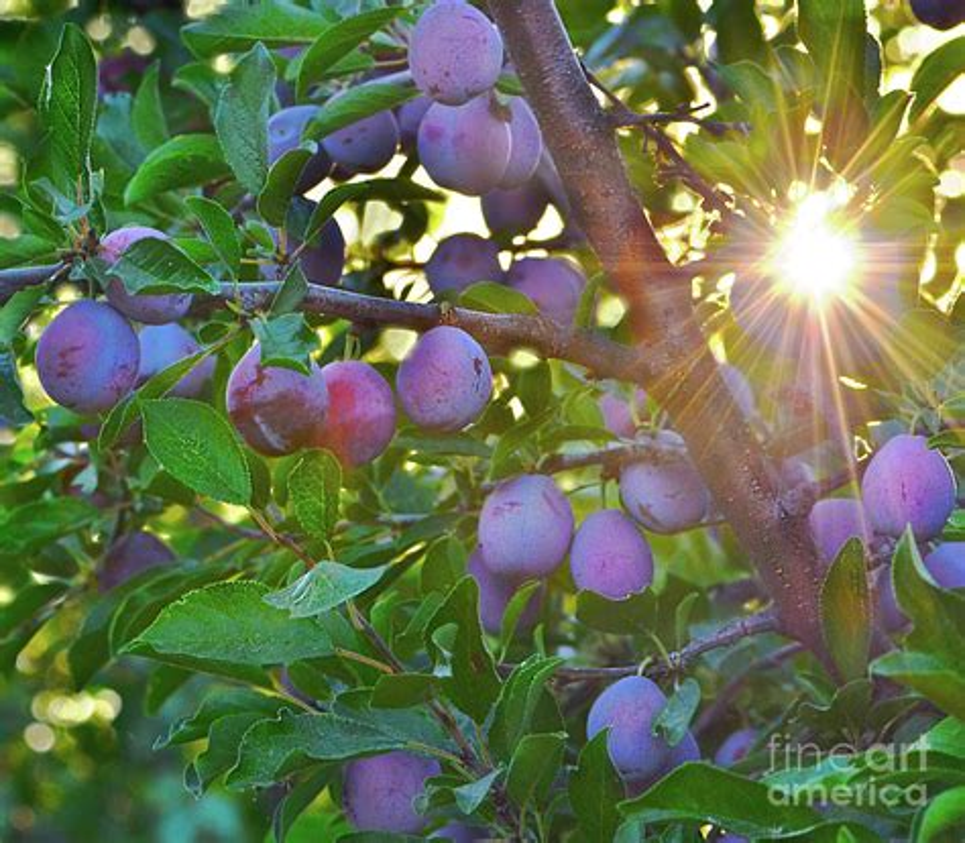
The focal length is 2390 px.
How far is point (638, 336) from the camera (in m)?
1.046
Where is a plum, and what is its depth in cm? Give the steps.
Pixel: (275, 404)
Edge pixels: (231, 375), (314, 432)
Apparent span = √((314 - 231)² + (432 - 375)²) = 101 px
Actual span ≈ 4.0 cm
Depth = focal length × actual span / apparent span = 2390 × 4.0 / 101 = 94.7 cm
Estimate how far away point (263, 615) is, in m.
0.912
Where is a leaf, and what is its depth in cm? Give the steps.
Pixel: (231, 630)
Edge pixels: (131, 642), (326, 634)
Apparent span = √((326 - 131)² + (642 - 634)²) = 195 px
Actual span ≈ 7.4 cm
Depth = focal length × actual span / apparent span = 2390 × 7.4 / 195 = 90.7 cm
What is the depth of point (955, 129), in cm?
119.6
